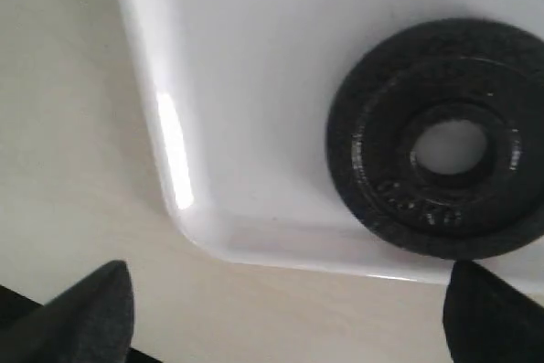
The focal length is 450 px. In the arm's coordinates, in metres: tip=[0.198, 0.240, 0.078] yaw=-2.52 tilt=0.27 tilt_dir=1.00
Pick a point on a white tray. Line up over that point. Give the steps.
White tray: at (244, 54)
Where the gripper would land: (329, 180)
Offset right in the picture ~ -0.039 m
Offset up in the picture ~ 0.044 m
Picture right, in the arm's axes = (cos(yaw), sin(yaw)) = (cos(-2.52), sin(-2.52)) = (-0.813, -0.582)
Picture up, in the arm's axes = (-sin(yaw), cos(yaw)) = (0.582, -0.813)
Move = offset right * picture right + offset up * picture up = -0.039 * (-0.813, -0.582) + 0.044 * (0.582, -0.813) = (0.057, -0.013) m
New position = tip + move = (0.198, 0.240) + (0.057, -0.013) = (0.255, 0.227) m
Distance to move = sqrt(0.057**2 + (-0.013)**2) = 0.058 m
Lined up already (within 0.02 m)? 0.058 >= 0.02, so no
